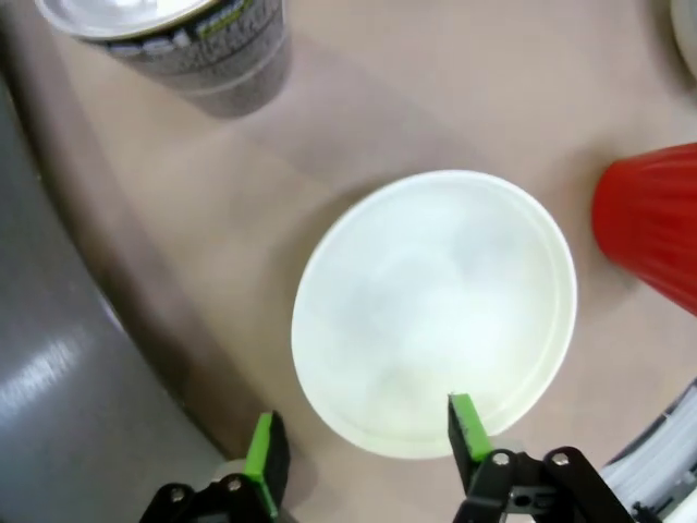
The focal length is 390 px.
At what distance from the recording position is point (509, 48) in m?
0.166

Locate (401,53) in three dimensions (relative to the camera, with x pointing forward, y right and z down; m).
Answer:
(0.157, 0.027, -0.096)

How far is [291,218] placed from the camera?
16.5cm

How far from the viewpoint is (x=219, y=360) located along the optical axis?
0.174 metres

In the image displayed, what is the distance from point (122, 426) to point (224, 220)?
118 mm

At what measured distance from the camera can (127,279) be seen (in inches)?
6.11

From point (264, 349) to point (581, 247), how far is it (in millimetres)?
188

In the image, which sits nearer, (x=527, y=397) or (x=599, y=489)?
(x=599, y=489)

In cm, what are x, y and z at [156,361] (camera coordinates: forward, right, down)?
(16.6, -8.5, 4.2)

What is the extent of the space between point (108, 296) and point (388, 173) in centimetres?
13.6

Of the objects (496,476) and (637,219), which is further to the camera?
(637,219)

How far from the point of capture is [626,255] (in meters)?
0.179

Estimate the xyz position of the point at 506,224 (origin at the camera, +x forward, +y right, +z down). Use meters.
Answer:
(0.157, 0.071, -0.019)

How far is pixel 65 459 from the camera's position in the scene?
0.167m

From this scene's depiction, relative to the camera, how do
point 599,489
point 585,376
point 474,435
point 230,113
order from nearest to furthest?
1. point 599,489
2. point 474,435
3. point 230,113
4. point 585,376

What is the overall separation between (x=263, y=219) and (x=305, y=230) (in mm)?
19

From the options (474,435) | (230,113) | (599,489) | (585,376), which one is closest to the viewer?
(599,489)

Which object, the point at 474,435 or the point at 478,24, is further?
the point at 478,24

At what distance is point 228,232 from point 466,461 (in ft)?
0.410

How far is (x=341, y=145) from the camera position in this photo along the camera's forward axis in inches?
6.38

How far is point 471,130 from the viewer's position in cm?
17.3

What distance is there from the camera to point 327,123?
15.9 cm

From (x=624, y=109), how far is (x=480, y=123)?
12.0 centimetres
